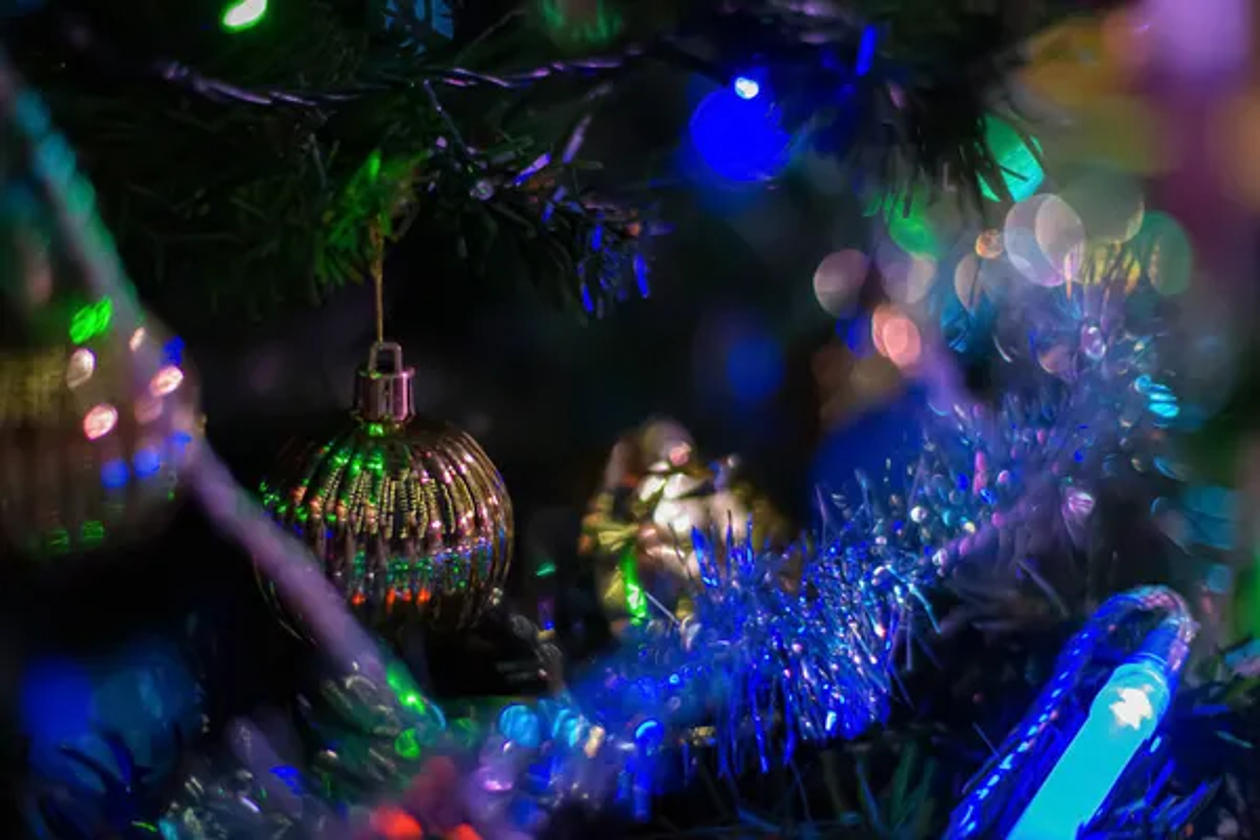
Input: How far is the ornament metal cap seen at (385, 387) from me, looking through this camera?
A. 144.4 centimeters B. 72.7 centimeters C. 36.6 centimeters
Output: C
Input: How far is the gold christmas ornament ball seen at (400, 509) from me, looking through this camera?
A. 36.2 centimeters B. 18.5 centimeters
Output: A
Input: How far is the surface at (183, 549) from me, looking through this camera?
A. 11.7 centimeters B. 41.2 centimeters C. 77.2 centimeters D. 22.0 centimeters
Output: B
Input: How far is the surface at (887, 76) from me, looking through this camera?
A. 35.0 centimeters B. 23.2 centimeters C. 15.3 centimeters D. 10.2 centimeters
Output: A
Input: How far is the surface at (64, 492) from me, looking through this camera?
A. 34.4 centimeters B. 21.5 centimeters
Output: A
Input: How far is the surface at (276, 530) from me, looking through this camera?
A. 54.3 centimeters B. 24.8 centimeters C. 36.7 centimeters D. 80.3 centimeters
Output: C
